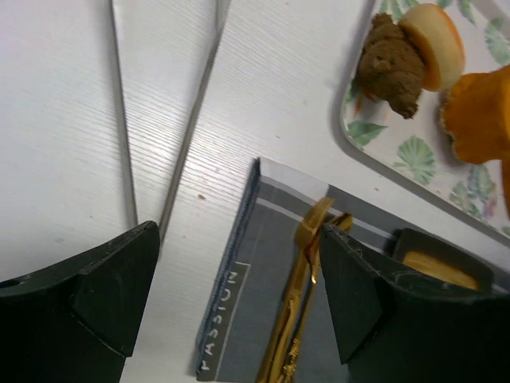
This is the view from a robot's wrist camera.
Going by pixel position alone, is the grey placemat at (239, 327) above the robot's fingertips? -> no
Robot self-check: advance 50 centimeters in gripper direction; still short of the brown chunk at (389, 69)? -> no
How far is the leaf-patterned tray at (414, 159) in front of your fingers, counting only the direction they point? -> 20.6 centimeters
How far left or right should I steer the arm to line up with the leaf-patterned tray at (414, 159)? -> 21.6 centimeters to the right
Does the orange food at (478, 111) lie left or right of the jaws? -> right
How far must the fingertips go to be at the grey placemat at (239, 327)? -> 18.0 centimeters
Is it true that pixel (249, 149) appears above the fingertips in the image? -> yes
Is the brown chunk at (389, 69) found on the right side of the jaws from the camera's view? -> yes
